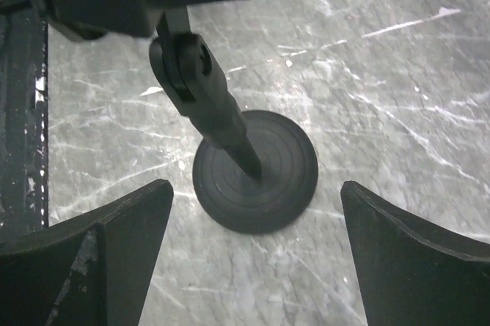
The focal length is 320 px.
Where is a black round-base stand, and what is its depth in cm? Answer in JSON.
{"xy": [254, 206], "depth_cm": 26.4}
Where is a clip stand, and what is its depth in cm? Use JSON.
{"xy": [254, 163], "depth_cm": 24.2}
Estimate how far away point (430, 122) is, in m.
0.279
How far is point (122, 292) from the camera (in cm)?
10.1
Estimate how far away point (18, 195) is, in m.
0.303
